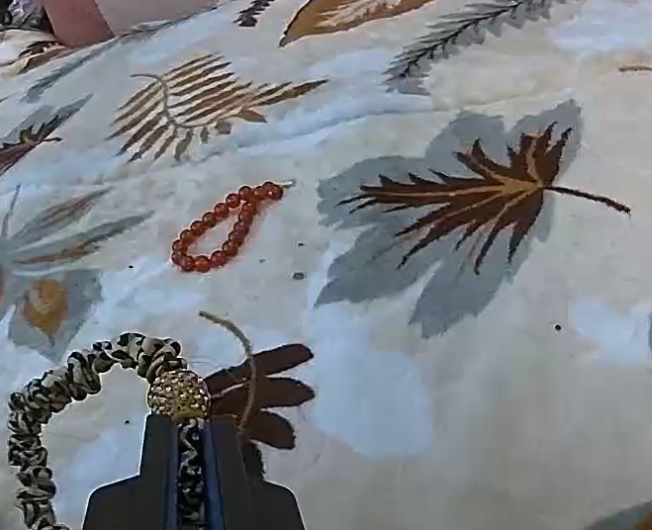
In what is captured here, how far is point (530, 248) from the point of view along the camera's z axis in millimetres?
243

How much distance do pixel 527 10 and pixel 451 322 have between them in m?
0.28

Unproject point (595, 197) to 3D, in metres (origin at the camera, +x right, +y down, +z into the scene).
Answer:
(0.122, -0.030, 0.253)

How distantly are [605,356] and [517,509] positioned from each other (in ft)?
0.21

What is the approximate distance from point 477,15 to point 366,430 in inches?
12.99

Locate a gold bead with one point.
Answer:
(179, 395)

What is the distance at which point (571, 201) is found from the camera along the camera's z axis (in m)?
0.26

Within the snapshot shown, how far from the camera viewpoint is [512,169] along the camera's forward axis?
283 mm

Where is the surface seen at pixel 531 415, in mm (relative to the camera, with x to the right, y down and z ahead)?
(69, 48, 187)

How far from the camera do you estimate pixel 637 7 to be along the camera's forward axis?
1.184 feet

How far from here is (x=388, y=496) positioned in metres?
0.18

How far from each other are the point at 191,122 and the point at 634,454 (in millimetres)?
335

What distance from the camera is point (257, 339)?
242 mm

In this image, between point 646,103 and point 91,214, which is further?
point 91,214

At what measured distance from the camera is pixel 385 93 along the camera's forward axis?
35.5cm

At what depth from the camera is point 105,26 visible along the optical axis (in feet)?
2.14

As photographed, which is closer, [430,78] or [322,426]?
[322,426]

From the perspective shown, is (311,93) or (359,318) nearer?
(359,318)

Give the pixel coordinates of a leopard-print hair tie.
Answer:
[47,403]
